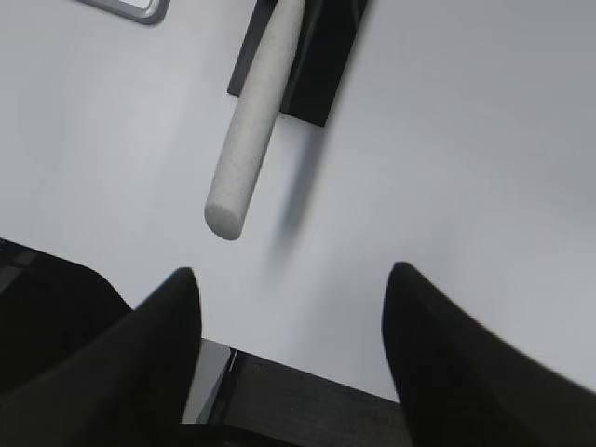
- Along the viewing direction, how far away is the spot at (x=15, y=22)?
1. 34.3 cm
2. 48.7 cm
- 1
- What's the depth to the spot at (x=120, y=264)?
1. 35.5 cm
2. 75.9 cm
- 1
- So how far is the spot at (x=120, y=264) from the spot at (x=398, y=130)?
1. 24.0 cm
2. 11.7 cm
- 1
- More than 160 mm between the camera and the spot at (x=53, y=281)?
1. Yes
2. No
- 1
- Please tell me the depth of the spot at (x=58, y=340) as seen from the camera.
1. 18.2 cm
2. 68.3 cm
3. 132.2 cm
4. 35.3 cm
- 4
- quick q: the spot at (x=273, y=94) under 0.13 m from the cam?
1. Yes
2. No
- 2
